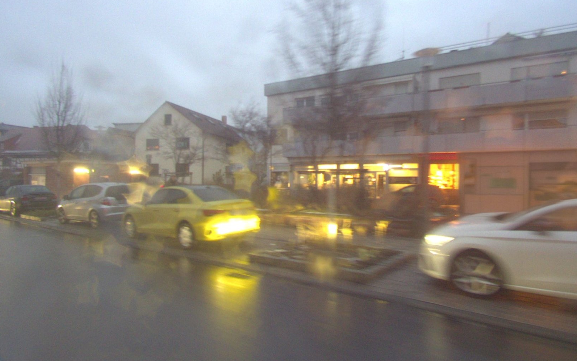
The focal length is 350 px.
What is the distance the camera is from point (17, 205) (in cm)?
1534

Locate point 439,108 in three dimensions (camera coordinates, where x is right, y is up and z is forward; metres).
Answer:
(9.84, 4.55, 23.80)

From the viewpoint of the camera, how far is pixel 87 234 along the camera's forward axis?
10736mm

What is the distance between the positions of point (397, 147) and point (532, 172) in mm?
7901

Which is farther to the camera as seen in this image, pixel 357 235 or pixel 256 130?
pixel 256 130

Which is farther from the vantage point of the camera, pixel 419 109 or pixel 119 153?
pixel 119 153

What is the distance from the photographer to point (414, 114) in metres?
25.7

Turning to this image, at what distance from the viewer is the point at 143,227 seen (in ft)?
29.6

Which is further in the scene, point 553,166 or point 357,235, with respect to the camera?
point 553,166

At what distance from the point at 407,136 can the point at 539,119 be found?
7.60 metres

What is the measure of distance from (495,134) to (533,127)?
1865mm

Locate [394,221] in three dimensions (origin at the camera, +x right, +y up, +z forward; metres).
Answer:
(2.81, -1.05, 9.67)

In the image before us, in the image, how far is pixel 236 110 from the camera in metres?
13.5

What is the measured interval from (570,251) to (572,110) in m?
22.3

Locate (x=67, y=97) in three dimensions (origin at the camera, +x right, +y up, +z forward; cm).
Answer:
(-978, 356, 1500)

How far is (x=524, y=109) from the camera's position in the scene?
2243cm

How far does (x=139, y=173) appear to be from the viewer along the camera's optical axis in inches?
1034

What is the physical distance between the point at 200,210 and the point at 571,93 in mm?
22145

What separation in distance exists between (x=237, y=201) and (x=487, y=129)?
2122cm

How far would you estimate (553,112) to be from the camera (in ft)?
72.3

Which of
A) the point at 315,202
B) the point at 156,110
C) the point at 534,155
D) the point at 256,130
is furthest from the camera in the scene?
the point at 156,110

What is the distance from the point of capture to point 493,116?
23.6 meters

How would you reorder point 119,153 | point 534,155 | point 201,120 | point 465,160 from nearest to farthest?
point 534,155, point 465,160, point 201,120, point 119,153
